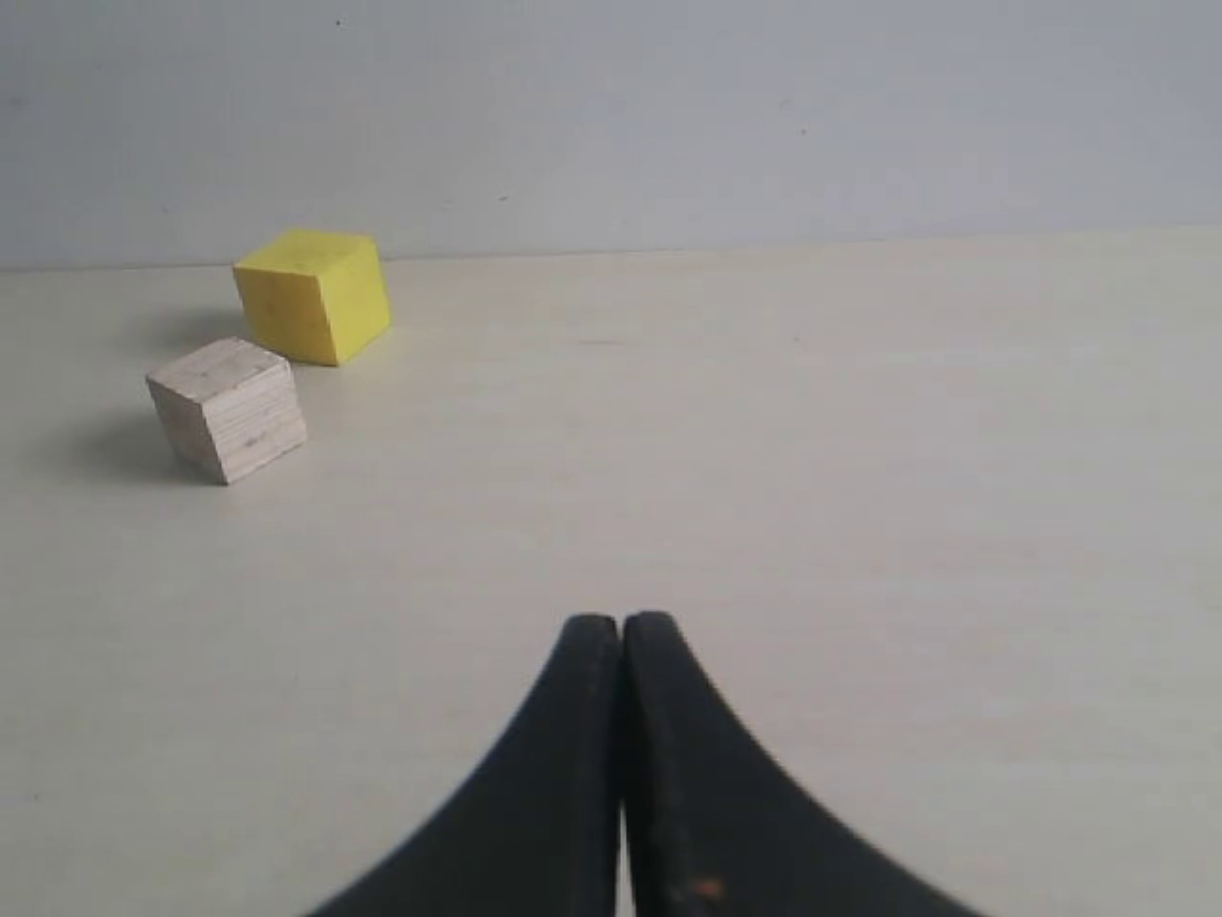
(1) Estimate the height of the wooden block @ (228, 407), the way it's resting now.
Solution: Around 5.0 centimeters
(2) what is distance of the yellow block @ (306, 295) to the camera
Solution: Around 54.7 centimeters
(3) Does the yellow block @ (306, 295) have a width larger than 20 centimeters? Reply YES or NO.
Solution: NO
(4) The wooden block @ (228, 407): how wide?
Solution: Around 6.8 centimeters
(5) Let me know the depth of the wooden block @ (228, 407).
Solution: Around 45.8 centimeters
